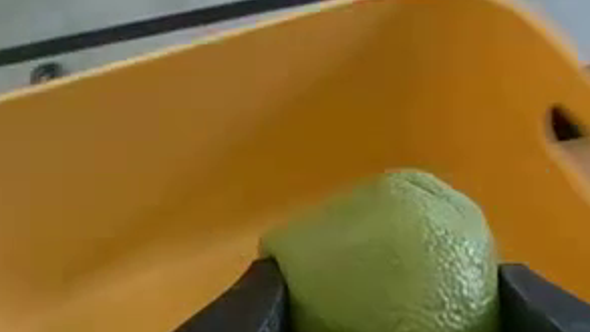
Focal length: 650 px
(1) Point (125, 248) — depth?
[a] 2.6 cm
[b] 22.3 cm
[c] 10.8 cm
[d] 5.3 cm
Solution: b
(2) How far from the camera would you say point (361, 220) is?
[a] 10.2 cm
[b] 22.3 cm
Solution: a
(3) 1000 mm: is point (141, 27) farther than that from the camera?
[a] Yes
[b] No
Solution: a
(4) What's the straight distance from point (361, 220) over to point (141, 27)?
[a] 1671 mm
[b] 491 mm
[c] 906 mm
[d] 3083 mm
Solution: a
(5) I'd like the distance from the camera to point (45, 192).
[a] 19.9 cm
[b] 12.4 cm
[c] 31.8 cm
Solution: a
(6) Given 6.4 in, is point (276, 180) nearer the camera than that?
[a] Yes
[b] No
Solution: b
